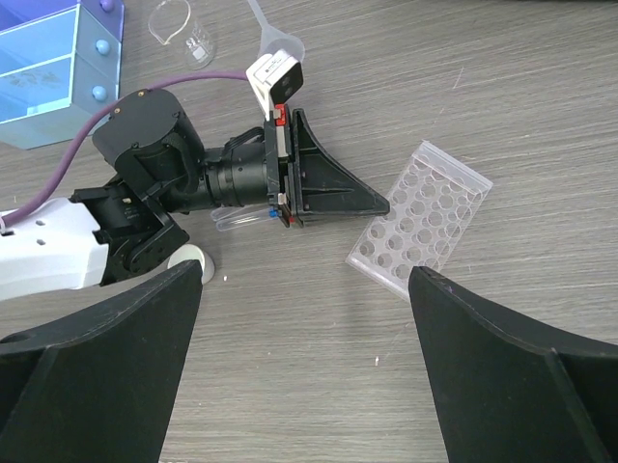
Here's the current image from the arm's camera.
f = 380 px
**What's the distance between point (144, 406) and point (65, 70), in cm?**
approx 55.7 cm

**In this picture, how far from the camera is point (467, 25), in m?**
It's roughly 0.423 m from the lens.

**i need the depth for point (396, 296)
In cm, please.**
Around 37.3 cm.

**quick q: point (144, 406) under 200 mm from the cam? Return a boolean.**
true

